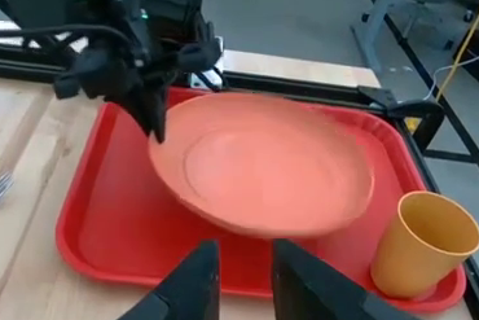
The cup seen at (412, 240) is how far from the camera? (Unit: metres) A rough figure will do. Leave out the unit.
0.38

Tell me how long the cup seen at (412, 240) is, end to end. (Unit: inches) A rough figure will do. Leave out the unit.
4

